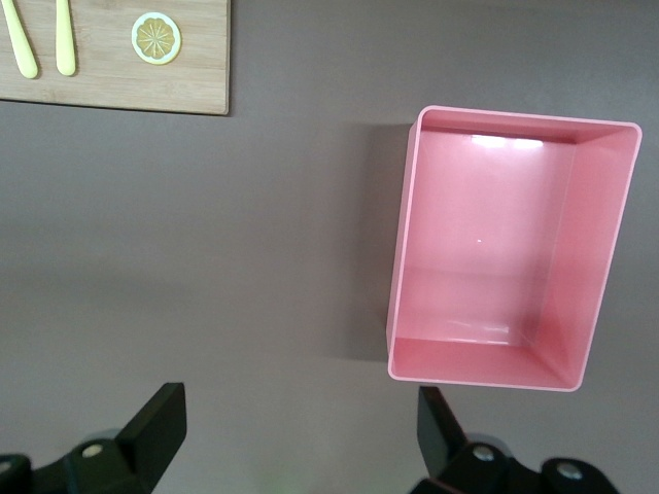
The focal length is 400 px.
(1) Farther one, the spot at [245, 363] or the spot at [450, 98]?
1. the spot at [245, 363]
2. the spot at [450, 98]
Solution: 1
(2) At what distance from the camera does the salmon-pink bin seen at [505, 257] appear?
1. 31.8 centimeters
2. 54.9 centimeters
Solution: 2
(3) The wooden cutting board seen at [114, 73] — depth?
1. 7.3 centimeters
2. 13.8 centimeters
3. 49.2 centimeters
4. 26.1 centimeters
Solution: 3
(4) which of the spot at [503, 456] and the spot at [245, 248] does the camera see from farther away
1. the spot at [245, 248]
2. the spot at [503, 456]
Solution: 1
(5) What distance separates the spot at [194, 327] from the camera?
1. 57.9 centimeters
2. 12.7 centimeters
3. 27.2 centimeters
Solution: 1
